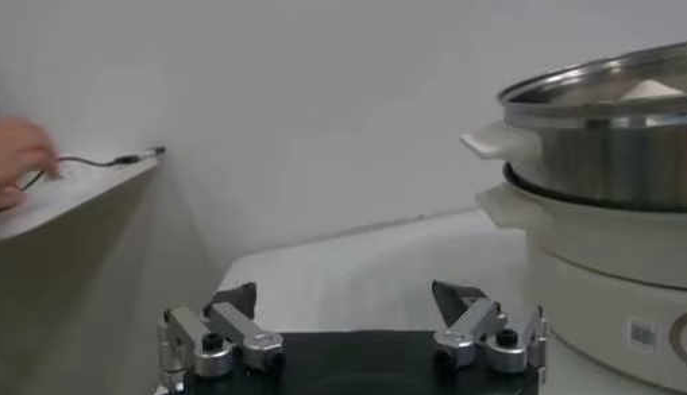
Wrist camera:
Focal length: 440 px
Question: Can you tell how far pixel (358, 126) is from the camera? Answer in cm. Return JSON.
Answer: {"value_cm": 72.2}

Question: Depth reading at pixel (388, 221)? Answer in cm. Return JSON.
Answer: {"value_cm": 76.9}

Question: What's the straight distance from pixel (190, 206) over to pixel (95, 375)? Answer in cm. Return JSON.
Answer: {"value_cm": 43.7}

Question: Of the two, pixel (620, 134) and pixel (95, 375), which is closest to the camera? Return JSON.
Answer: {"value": "pixel (620, 134)"}

